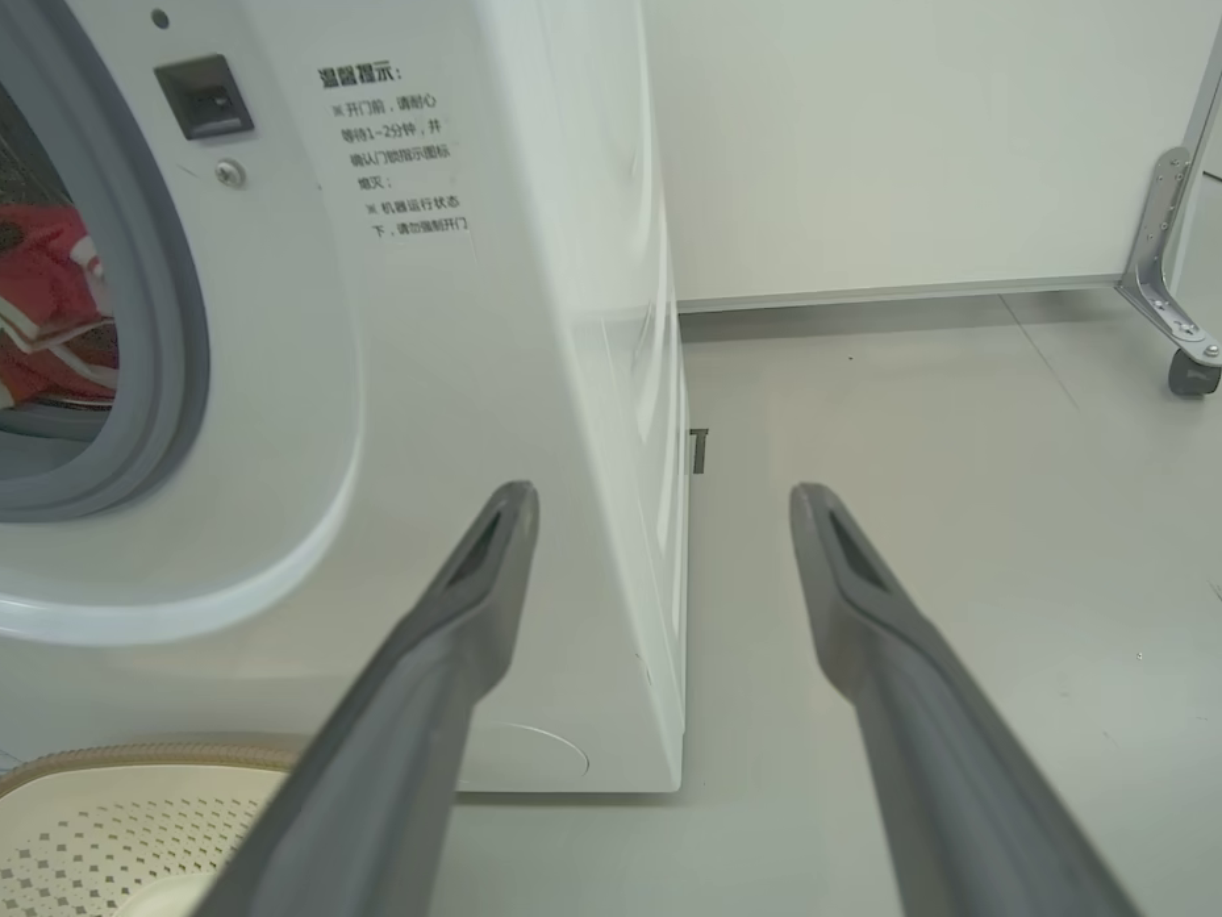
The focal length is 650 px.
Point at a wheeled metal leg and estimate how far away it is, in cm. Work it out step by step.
Location: (1201, 355)
Endpoints: (1148, 192), (1189, 394)
Size in pixels = √((1189 − 1148)² + (394 − 192)²) = 206 px
Real size ≈ 24.0 cm
Distance from the camera = focal length × real size ÷ size in pixels = 650 × 24.0 ÷ 206 = 75.7 cm
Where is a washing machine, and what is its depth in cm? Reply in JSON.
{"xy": [330, 151], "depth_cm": 17.9}
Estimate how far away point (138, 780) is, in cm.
39.8
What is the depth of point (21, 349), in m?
0.34
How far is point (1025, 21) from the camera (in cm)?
63.1
